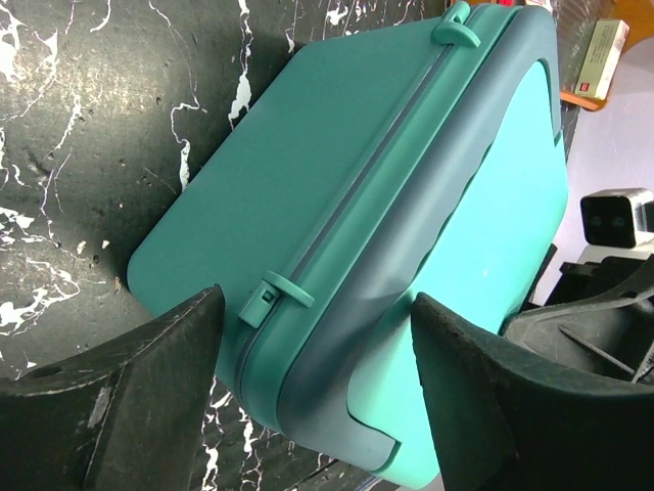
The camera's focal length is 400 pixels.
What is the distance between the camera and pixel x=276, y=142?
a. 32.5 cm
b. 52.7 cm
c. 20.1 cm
c.

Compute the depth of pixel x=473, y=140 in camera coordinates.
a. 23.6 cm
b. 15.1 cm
b.

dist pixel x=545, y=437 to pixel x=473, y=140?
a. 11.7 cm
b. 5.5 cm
a.

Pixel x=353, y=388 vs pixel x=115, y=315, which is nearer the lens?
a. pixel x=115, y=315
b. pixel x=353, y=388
b.

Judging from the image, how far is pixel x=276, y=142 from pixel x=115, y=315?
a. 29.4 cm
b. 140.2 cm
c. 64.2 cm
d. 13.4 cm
d.

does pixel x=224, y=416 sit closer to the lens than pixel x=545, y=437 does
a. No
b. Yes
a.

